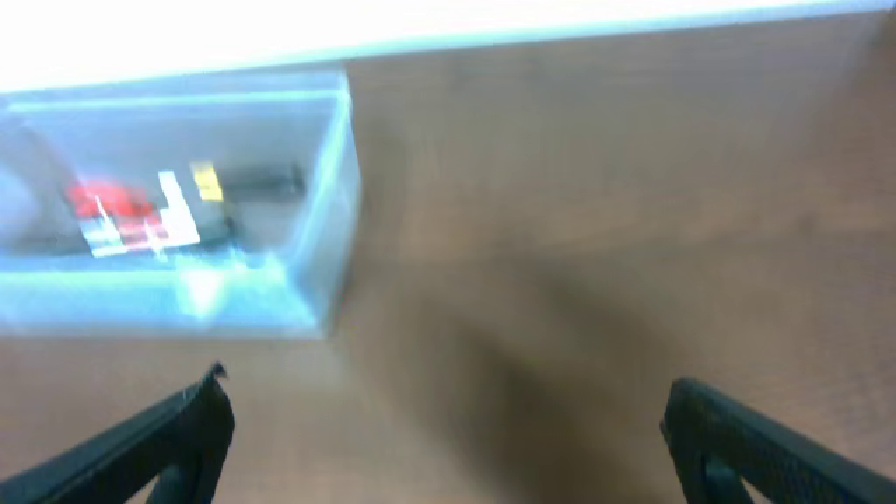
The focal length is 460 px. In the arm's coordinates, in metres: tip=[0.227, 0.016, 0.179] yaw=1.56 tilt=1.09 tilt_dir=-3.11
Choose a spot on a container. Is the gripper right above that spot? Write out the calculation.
Container: pixel (182, 179)
Going straight down, the gripper lands: below the image
Error right in the image: about -0.276 m
Error up in the image: about 0.295 m
Image right, in the arm's axes = (cos(yaw), sin(yaw)) = (cos(1.56), sin(1.56)) = (0.011, 1.000)
Image up, in the arm's axes = (-sin(yaw), cos(yaw)) = (-1.000, 0.011)
Move = error right * image right + error up * image up = -0.276 * (0.011, 1.000) + 0.295 * (-1.000, 0.011) = (-0.298, -0.273) m
Goal = tip + move = (0.227, 0.016) + (-0.298, -0.273) = (-0.071, -0.257) m
Length of the move = sqrt((-0.298)^2 + (-0.273)^2) = 0.404 m
Lined up (within 0.02 m)? 0.404 >= 0.02, so no
